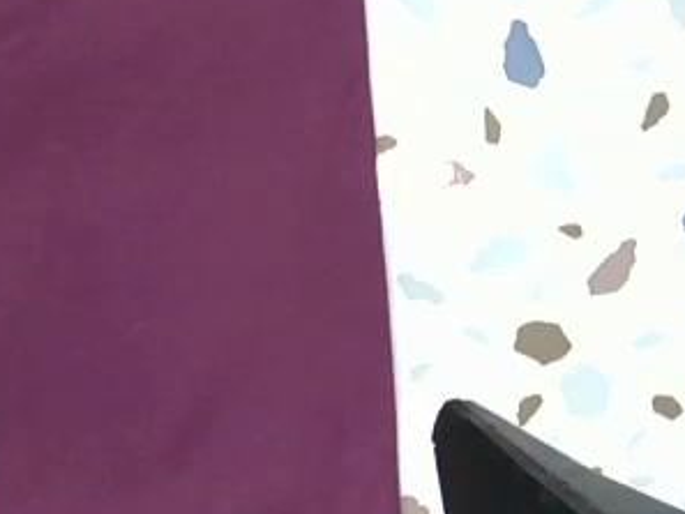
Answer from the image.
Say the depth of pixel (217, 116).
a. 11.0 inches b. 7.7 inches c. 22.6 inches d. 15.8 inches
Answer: a. 11.0 inches
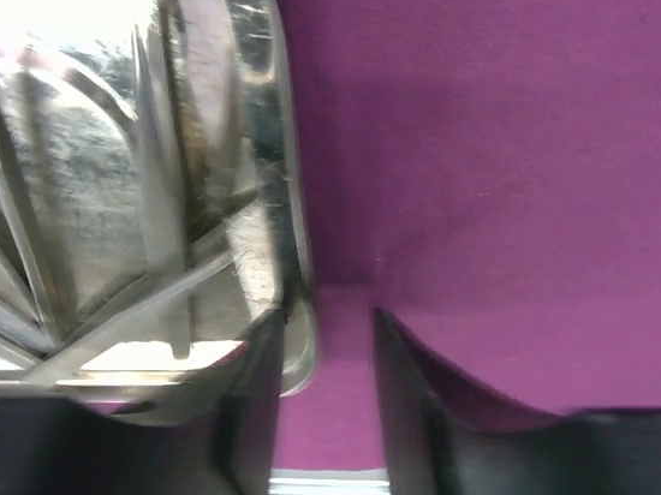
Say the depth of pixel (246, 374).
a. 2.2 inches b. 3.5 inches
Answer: b. 3.5 inches
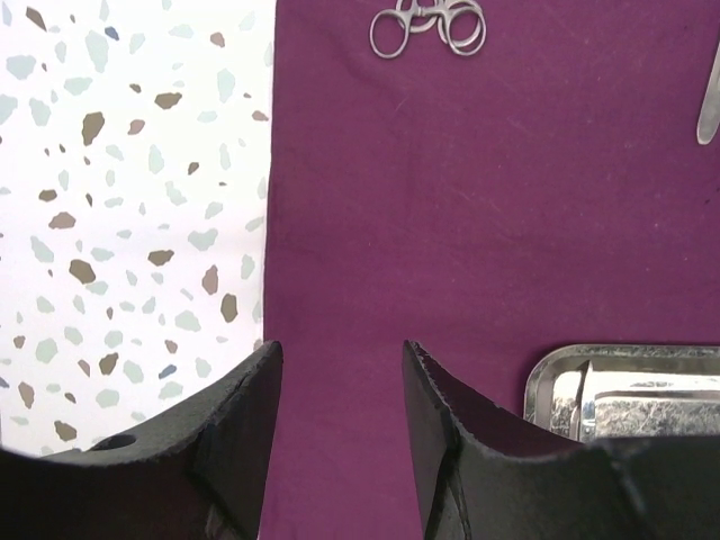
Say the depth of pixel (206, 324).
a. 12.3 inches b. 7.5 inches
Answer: a. 12.3 inches
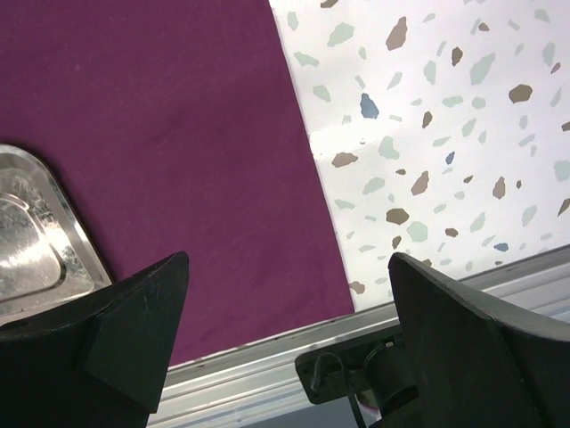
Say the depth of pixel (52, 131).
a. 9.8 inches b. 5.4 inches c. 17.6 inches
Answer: a. 9.8 inches
